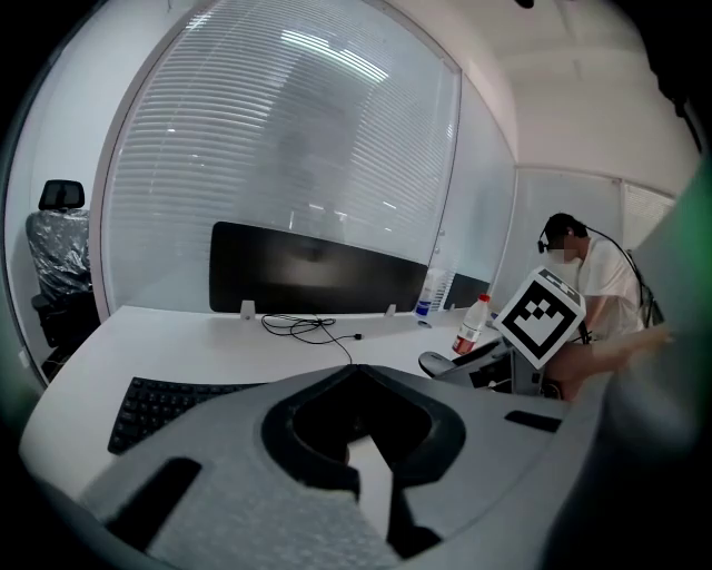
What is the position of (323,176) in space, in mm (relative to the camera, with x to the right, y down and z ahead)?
(-97, -326, 445)

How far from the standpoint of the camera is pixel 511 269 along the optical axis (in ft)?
4.497

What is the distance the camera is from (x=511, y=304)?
4.90 inches

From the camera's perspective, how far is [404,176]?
578mm

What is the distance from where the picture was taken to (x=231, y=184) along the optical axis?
1.104 feet

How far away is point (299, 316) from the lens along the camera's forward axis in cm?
50.7

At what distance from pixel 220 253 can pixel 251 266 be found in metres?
0.085

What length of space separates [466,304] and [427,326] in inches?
27.62

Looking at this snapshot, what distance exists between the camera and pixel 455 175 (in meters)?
0.714

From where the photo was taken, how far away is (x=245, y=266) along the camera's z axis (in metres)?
0.381

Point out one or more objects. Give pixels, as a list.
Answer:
- keyboard (168, 404)

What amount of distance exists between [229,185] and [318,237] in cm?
28.9

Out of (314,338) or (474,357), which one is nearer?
(474,357)

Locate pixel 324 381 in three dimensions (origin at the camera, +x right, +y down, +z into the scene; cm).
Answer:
(-1.6, 5.0, 8.0)

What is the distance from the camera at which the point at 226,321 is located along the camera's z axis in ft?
1.244

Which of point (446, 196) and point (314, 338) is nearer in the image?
point (314, 338)

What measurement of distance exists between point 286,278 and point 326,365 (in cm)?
25.5

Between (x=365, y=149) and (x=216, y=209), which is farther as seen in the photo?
(x=365, y=149)
